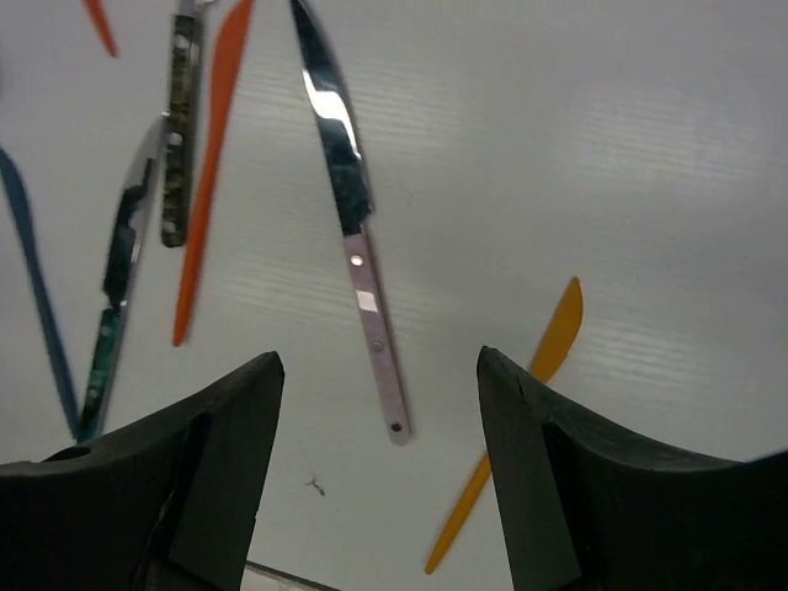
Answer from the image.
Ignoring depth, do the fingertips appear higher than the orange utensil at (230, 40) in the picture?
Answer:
No.
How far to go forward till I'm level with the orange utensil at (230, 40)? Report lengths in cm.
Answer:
Around 16.2 cm forward.
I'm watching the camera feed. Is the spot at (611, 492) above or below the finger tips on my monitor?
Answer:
The spot at (611, 492) appears below the finger tips in the picture.
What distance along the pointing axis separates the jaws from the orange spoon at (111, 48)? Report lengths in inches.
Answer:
6.8 in from the fingertips.
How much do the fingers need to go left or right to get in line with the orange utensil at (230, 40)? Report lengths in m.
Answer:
I'd say 0.073 m to the left.
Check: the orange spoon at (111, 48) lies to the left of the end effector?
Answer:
yes
